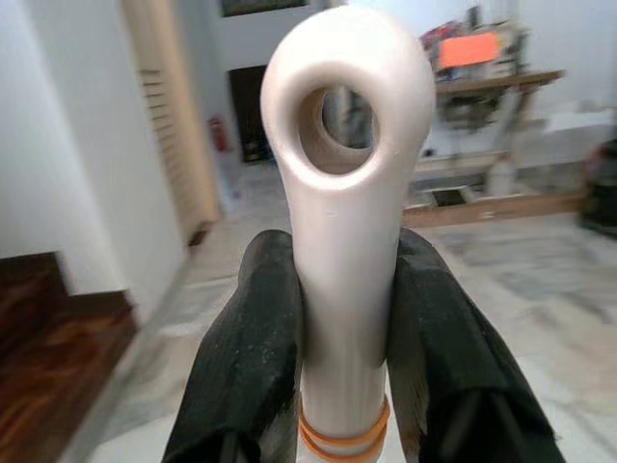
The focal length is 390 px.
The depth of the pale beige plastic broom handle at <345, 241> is 2.7 inches.
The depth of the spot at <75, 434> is 34.3 inches.
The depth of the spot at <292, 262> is 3.1 inches.
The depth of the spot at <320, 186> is 2.6 inches.
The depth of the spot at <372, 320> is 3.1 inches.
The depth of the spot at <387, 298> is 3.1 inches.
